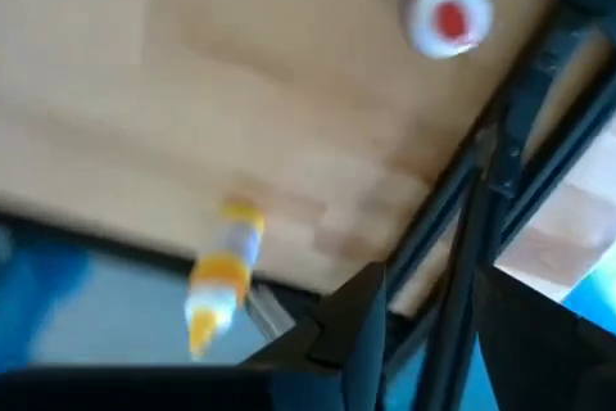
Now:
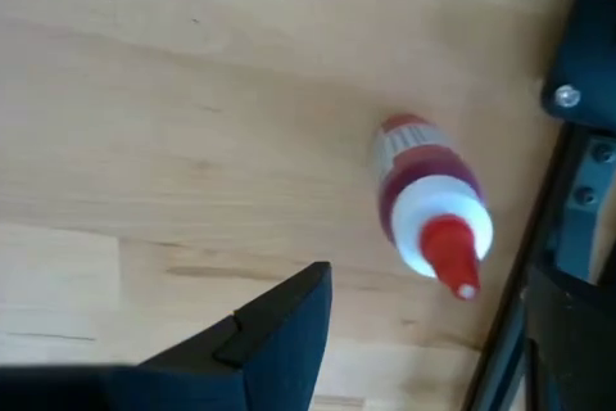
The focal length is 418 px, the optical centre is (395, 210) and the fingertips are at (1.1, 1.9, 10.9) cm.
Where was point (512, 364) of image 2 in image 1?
[454, 196]
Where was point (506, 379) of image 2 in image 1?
[443, 213]
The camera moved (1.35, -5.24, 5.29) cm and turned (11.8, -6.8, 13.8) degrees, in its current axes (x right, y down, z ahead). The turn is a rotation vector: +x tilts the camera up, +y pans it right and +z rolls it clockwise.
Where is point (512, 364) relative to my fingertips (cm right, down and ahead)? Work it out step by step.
Match in image 1: (454, 196)
Lens distortion: small
Without the rotation = (454, 196) rotated by (-11.8, 6.8, -13.8) degrees = (512, 262)
Shift in y = 262 − 364 = -102 px
Pixels from centre = 262 − 210 = 52 px
Depth = (focal length × move down − pixels from centre × move ahead) ÷ shift = (418 × (-5.24) − 52 × 5.29) ÷ (-102) = (-2190.32 − 275.08) ÷ (-102) = -2465.4 ÷ (-102) = 24.2 cm
Right of the camera = (x − centre x) × depth ÷ focal length = (512 − 395) × 24.2 ÷ 418 = 6.8 cm
Down from the camera = (y − centre y) × depth ÷ focal length = (364 − 210) × 24.2 ÷ 418 = 8.9 cm
From the fingertips = (right, down, depth) − fingertips = (6.8, 8.9, 24.2) − (1.1, 1.9, 10.9) = (5.7, 7.0, 13.3) cm
Between the fingers? no
